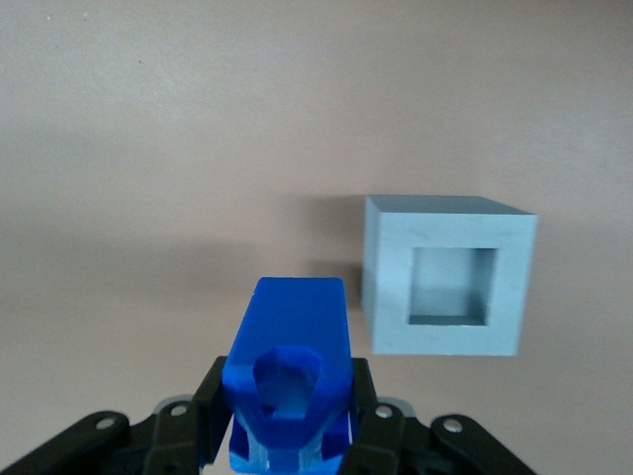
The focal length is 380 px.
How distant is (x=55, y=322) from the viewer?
1.054 ft

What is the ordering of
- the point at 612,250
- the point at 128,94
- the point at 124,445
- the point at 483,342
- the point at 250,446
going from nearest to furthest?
the point at 124,445 → the point at 250,446 → the point at 483,342 → the point at 128,94 → the point at 612,250

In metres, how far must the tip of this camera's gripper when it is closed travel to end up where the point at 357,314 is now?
0.166

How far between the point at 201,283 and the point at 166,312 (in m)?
0.040

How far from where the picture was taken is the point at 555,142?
28.2 centimetres

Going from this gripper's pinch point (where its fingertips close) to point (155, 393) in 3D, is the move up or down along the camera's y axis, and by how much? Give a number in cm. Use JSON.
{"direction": "down", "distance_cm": 8.5}

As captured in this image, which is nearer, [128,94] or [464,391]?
[128,94]

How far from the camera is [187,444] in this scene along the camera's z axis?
87mm

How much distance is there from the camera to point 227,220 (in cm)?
29.9

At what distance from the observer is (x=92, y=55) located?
273mm

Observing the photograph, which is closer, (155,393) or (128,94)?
(128,94)

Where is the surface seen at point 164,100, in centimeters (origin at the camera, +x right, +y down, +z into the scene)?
(-11.5, -10.2, 28.0)

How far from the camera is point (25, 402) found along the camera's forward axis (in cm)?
34.0

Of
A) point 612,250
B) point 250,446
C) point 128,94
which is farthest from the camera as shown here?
point 612,250

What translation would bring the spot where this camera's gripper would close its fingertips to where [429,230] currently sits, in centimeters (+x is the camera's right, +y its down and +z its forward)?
(7.2, -5.8, 6.3)

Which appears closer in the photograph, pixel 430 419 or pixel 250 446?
pixel 250 446

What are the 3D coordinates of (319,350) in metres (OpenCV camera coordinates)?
(0.000, 0.041, 0.139)

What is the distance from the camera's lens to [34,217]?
0.987ft

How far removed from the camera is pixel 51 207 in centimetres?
29.9

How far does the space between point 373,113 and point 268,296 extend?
0.167 metres

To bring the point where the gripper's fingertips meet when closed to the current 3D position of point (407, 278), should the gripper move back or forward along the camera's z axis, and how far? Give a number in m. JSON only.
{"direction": "forward", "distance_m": 0.070}

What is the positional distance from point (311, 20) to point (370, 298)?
198 mm

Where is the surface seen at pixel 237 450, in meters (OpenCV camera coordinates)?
(-0.028, 0.072, 0.128)

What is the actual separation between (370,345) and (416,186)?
138 mm

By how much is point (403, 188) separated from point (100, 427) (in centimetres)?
24.4

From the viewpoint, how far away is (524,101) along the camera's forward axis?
0.904 feet

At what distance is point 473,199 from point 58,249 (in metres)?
0.326
